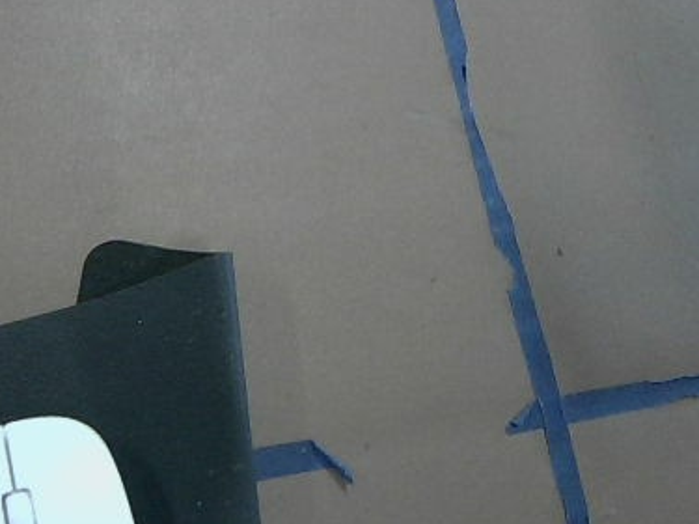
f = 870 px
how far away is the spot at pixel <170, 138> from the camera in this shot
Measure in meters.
~0.294 meters
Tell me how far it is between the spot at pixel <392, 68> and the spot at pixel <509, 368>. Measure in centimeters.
~12.0 centimeters
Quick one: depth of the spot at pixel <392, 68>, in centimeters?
~33.3 centimeters
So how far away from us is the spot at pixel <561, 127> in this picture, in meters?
~0.353 meters
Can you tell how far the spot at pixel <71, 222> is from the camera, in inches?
~10.8 inches
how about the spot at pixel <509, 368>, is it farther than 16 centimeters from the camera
yes
